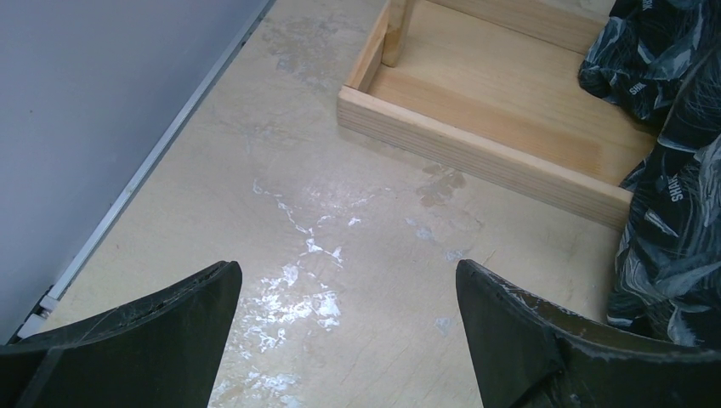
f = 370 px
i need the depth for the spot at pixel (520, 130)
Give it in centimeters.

42.4 centimeters

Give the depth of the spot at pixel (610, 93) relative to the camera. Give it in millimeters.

439 millimeters

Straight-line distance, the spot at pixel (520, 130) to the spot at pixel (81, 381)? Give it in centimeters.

44.4 centimeters

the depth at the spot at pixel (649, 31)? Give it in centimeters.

40.7 centimeters

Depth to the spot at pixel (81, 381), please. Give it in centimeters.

6.5 centimeters

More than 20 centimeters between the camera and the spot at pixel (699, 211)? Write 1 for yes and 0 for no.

1

